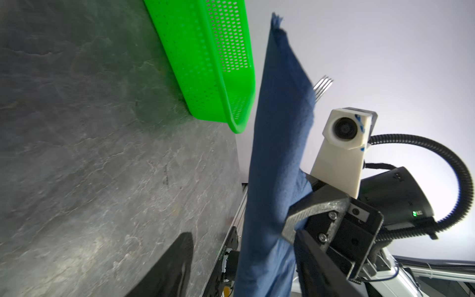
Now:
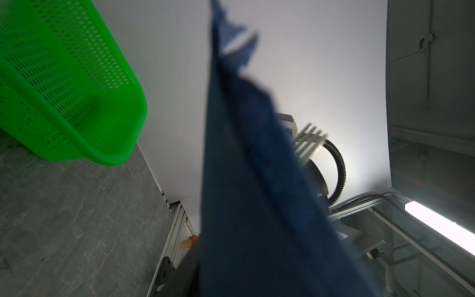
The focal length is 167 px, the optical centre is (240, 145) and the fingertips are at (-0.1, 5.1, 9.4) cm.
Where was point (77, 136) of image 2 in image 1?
[225, 93]
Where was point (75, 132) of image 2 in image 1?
[225, 90]
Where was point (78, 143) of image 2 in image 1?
[224, 98]
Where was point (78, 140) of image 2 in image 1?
[225, 96]
